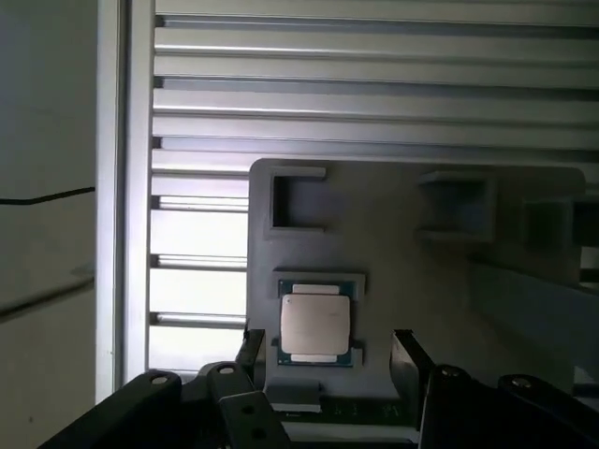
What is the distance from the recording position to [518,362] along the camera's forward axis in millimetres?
242

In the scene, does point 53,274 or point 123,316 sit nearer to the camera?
point 123,316

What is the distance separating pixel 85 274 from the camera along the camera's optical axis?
42.81 inches

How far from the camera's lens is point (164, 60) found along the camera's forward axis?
0.242 metres

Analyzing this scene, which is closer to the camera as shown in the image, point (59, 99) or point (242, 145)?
point (242, 145)

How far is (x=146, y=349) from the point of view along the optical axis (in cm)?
25.2

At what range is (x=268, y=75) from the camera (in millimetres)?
242

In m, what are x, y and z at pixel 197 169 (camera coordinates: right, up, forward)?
(-0.069, 0.039, 0.246)

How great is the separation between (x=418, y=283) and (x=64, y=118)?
3.868 feet

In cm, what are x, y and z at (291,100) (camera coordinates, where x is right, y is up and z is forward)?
(-0.6, 8.4, 24.2)

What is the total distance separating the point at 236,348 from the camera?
250 millimetres

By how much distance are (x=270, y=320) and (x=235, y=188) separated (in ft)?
0.294

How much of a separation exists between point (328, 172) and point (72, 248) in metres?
1.096

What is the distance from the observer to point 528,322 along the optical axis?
172 millimetres

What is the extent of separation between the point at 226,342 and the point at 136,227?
0.324 ft

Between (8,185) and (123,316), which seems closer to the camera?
(123,316)

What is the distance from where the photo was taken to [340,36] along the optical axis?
24.0cm

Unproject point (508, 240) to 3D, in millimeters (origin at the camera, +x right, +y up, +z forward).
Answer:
(135, -8, 238)

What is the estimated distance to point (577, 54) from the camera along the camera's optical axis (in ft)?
0.779

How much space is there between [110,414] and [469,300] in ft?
0.712

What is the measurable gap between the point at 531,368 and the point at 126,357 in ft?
0.893
